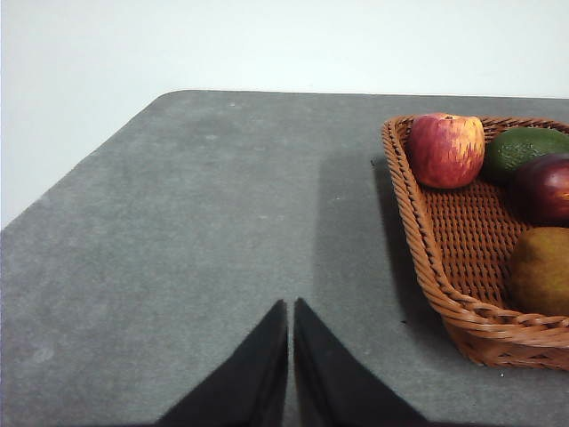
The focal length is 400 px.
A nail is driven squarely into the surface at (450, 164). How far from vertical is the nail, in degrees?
82
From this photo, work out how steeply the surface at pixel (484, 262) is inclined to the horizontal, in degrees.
1
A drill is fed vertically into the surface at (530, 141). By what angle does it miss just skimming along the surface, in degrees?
65
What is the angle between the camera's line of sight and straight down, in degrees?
57
